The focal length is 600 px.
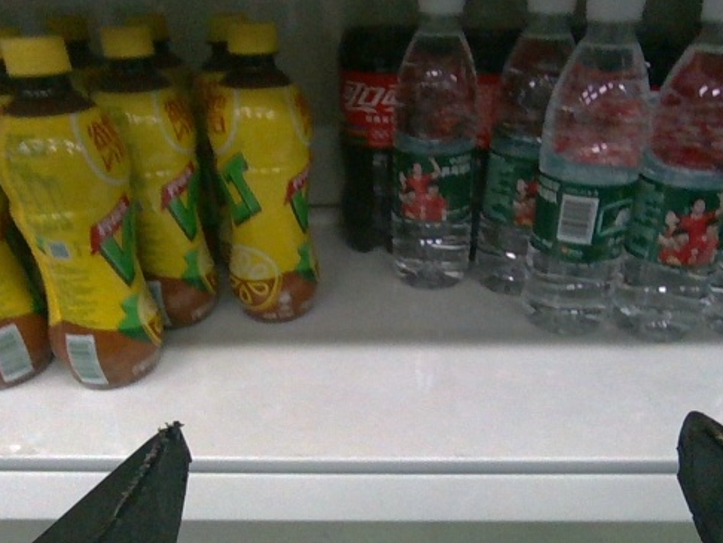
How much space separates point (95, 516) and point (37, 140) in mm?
289

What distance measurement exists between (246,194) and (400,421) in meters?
0.180

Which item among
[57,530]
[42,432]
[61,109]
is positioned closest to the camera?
[57,530]

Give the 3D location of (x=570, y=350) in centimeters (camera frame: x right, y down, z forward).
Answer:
(14.8, 5.6, 42.0)

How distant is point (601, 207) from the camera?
38.6 cm

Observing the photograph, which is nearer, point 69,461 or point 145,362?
point 69,461

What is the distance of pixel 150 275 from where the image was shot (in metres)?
0.425

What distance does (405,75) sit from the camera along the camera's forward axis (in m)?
0.444

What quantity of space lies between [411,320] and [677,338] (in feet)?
0.633

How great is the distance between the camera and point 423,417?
0.360m

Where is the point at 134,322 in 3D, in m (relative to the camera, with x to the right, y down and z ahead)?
(-0.141, 0.032, 0.375)

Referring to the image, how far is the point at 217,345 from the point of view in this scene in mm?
432

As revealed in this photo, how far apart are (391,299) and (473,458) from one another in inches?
7.33

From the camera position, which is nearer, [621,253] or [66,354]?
[66,354]

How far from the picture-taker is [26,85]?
0.316 m

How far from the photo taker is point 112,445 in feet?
1.113

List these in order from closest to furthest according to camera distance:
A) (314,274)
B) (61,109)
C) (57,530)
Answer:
(57,530)
(61,109)
(314,274)

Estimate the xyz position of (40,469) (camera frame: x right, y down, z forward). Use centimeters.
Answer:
(-18.2, 11.3, 33.5)

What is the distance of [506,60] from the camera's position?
1.469 ft

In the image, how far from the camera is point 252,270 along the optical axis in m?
0.433

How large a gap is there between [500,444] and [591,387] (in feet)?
0.285

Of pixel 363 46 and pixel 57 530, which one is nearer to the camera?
pixel 57 530

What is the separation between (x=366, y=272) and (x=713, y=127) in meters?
0.283
